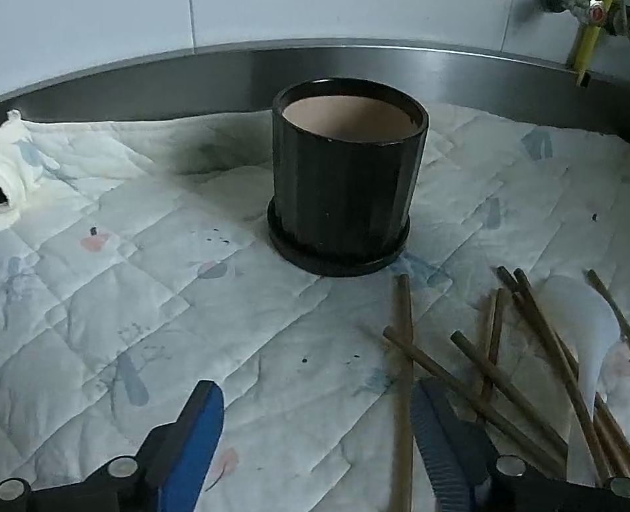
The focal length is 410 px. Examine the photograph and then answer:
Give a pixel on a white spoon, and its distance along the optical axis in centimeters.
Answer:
(590, 344), 24.5 centimeters

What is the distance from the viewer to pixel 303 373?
243mm

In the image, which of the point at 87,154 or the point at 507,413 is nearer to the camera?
the point at 507,413

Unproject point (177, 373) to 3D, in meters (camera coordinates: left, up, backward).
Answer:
(0.086, -0.072, -0.238)

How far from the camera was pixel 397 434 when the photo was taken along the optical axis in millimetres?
217

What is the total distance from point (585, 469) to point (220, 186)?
36.4cm

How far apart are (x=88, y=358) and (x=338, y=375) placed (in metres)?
0.167

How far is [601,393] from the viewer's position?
0.757 feet

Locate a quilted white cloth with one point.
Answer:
(116, 284)

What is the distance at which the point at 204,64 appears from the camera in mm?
331

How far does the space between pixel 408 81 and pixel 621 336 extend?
0.311 m

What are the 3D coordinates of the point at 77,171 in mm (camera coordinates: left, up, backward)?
(235, 87, -352)

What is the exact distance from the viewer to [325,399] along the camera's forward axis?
232mm

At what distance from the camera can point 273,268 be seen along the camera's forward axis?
0.302m

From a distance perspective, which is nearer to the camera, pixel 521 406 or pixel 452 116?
pixel 521 406

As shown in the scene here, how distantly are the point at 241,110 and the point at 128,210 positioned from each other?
0.141 meters

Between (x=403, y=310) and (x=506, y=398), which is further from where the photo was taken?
(x=403, y=310)

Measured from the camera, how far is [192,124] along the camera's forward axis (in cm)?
36.2

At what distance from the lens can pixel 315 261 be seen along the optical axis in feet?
0.964

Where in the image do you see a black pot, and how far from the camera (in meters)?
(345, 178), 0.243 meters
